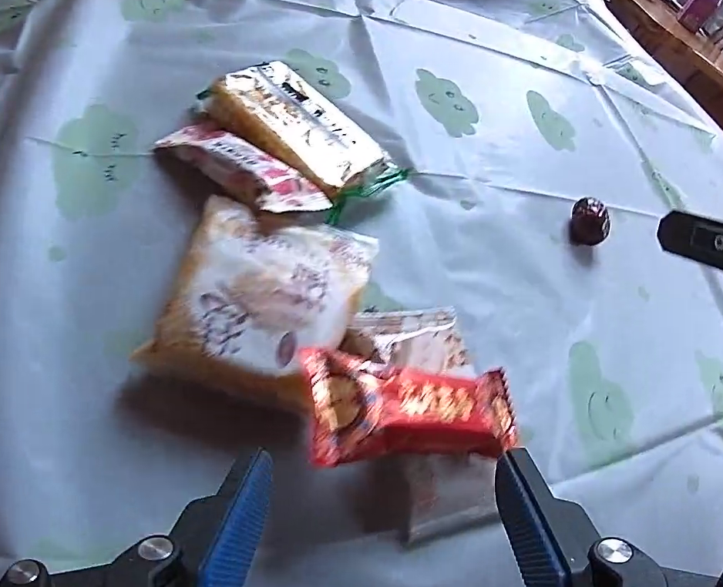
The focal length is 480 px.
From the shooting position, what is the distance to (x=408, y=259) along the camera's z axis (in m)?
0.22

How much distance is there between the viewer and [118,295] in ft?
0.54

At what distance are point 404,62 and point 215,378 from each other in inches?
10.22

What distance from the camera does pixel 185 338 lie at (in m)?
0.14

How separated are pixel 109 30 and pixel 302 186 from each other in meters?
0.18

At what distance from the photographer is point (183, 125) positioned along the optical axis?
0.21 m

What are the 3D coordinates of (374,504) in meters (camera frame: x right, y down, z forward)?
(0.004, 0.074, 0.154)

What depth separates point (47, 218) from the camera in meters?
0.16

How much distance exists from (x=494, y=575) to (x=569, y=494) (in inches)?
2.07

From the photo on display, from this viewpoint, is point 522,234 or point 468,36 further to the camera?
point 468,36

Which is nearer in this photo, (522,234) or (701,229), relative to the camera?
(701,229)

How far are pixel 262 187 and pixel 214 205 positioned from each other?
0.79 inches

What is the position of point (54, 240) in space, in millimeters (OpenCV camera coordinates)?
(-124, -23, 162)

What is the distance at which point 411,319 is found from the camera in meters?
0.19

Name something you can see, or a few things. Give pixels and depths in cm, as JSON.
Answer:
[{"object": "date", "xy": [586, 219], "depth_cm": 26.3}, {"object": "small red-and-white packet", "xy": [240, 166], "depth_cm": 18.6}, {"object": "orange-and-white pastry bag", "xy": [251, 304], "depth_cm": 15.5}, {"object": "red snack packet", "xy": [405, 408], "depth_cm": 13.9}, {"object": "cracker pack", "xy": [298, 123], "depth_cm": 21.5}]

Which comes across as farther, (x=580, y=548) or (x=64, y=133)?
(x=64, y=133)

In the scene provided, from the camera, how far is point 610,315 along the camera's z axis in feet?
0.81

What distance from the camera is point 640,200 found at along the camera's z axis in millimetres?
328
